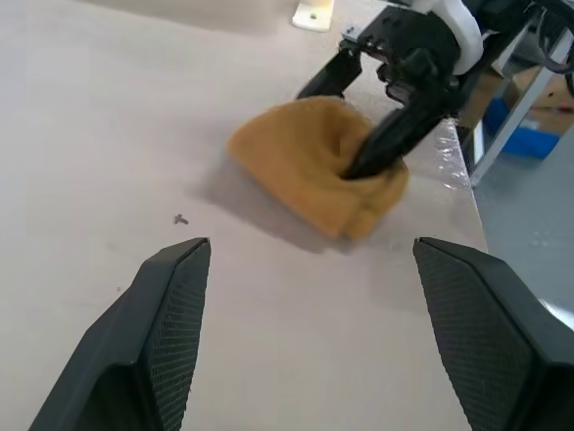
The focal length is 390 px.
farther item, the spot at pixel (297,207) vs the spot at pixel (142,33) ... spot at pixel (142,33)
nearer the camera, the spot at pixel (556,16) or the spot at pixel (492,406) ... spot at pixel (492,406)
the spot at pixel (485,311) depth from viewpoint (millimeters) ... 72
the spot at pixel (459,377)-the spot at pixel (353,135) closer to camera ... spot at pixel (459,377)
the spot at pixel (556,16) distance from the spot at pixel (297,207) (millimeters) ... 183
